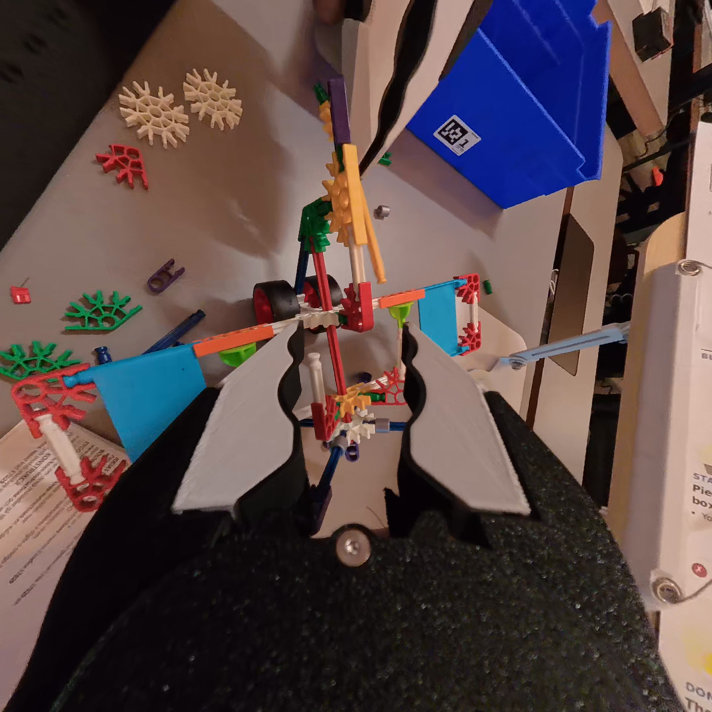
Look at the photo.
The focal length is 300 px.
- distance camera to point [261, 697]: 0.037 m.
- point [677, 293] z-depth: 0.190 m.
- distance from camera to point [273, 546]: 0.051 m.
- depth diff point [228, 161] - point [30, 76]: 0.066 m.
